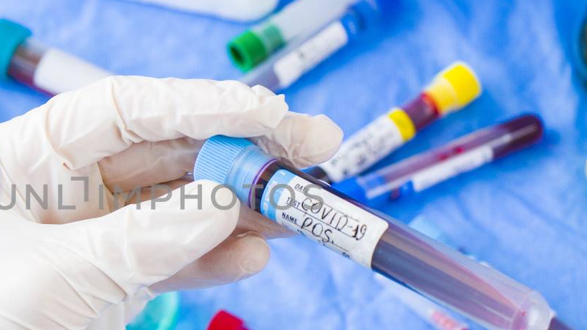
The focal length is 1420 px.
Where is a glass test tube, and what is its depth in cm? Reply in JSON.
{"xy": [371, 239], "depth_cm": 37.5}
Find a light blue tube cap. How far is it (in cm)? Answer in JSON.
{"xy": [230, 163], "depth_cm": 38.7}
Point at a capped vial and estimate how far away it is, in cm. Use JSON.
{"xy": [31, 60], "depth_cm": 50.4}
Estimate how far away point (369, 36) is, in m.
0.515
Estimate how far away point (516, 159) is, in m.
0.482
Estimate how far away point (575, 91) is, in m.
0.493
